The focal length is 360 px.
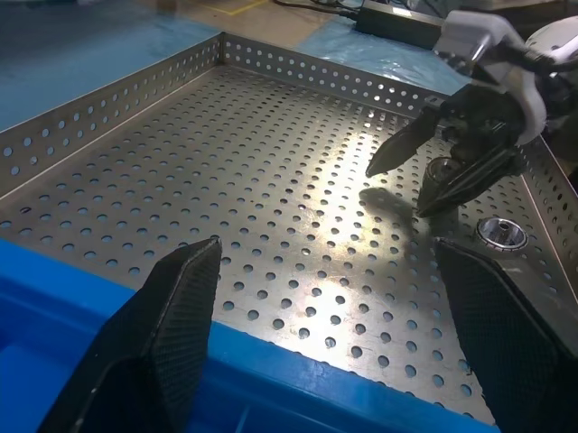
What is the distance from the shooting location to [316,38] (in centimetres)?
64.6

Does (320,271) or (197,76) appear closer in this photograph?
(320,271)

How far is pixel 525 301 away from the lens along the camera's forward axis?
6.6 centimetres

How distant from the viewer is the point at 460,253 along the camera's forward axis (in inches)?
3.47

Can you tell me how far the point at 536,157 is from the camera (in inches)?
14.19

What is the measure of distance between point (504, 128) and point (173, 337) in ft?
0.898

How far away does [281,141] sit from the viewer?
0.341 m

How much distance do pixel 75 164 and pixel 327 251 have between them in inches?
7.65

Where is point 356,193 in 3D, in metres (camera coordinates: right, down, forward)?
(0.056, -0.022, 0.297)

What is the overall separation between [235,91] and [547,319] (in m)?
0.398

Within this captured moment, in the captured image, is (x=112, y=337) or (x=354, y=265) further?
(x=354, y=265)

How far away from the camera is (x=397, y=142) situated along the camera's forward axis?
300 millimetres

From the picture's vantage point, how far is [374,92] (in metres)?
0.439

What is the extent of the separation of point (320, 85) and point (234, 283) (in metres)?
0.325

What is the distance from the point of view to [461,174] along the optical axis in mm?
265

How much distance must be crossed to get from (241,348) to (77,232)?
0.537ft

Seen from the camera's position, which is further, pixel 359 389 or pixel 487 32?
pixel 487 32

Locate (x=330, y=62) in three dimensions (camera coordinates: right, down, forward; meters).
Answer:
(0.052, -0.196, 0.436)

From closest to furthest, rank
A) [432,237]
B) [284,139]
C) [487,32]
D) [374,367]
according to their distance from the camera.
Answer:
[374,367] → [487,32] → [432,237] → [284,139]

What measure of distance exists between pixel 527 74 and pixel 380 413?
9.69 inches

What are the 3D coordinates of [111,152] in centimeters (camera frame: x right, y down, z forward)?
(-14.0, -5.3, 27.5)

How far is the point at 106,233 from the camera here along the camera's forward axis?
0.712 ft

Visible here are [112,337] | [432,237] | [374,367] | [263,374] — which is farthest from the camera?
[432,237]
